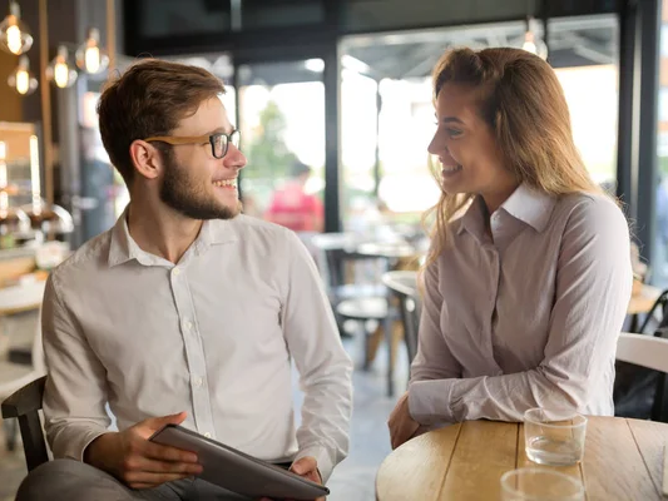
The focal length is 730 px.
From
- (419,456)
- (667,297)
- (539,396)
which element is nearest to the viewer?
(419,456)

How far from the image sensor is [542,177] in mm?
1701

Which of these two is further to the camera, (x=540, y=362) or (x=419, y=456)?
(x=540, y=362)

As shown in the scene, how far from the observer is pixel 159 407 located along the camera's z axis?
1.60m

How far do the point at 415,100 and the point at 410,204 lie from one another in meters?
1.00

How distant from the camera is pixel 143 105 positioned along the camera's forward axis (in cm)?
167

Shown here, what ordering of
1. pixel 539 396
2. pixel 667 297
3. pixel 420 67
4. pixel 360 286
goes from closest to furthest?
1. pixel 539 396
2. pixel 667 297
3. pixel 360 286
4. pixel 420 67

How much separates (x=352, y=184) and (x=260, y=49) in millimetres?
1590

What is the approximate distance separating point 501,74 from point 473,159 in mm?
210

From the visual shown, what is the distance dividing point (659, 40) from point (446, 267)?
479cm

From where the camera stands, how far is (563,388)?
1.51 meters

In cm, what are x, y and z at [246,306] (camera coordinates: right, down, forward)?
(-20, 13, 166)

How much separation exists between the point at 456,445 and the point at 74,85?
6966 mm

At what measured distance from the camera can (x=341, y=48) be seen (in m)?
6.76

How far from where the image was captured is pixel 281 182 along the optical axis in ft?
23.6

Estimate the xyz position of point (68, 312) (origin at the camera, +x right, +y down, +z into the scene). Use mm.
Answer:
(-599, 140, 1622)

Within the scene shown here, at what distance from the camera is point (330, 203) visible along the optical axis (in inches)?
268

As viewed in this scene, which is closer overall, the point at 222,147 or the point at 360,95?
the point at 222,147

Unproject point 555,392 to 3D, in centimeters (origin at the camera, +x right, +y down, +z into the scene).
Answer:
(46, 30, 152)

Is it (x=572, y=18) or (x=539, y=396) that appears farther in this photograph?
(x=572, y=18)

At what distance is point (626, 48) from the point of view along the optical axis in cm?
592

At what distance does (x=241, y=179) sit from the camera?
7.31 meters

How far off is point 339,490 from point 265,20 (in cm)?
508
